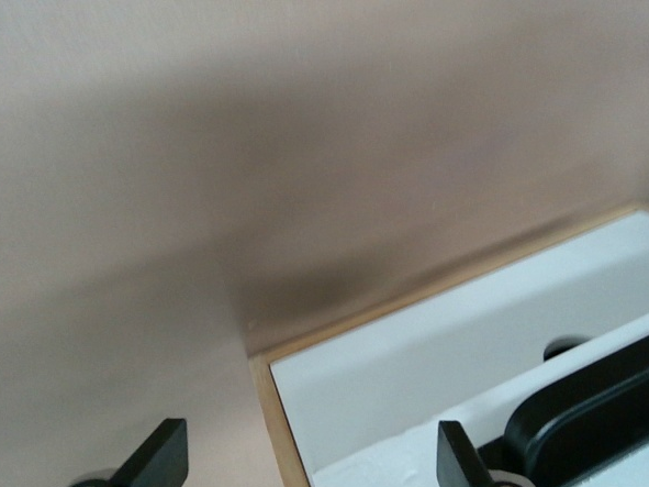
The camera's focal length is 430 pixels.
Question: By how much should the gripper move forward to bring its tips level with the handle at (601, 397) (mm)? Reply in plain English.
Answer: In the pointing direction, the distance still to close between the jaws and the handle at (601, 397) is 32 mm.

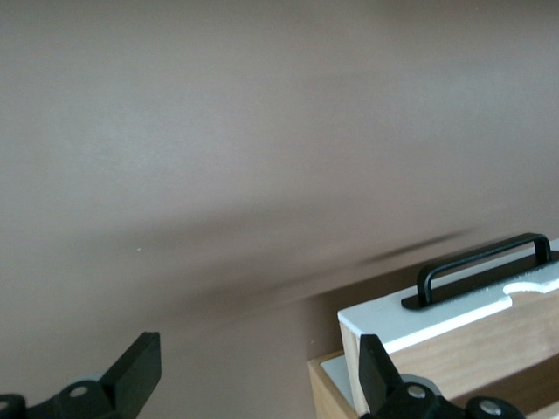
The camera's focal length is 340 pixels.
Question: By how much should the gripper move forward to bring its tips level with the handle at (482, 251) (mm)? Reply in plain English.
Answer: In the pointing direction, the distance still to close between the jaws and the handle at (482, 251) is 185 mm.

